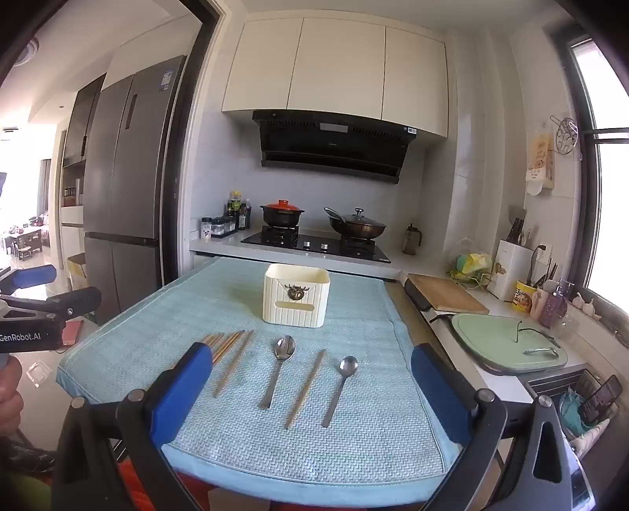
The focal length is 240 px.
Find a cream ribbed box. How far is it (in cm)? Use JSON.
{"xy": [295, 291], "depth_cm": 57.8}
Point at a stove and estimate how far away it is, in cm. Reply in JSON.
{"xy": [274, 236], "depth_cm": 129.5}
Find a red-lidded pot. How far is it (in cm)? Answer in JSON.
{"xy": [280, 213], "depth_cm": 125.9}
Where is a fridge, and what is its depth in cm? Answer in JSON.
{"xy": [134, 109], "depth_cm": 85.6}
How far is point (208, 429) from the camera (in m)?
0.274
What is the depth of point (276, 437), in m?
0.288
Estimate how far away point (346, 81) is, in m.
0.975
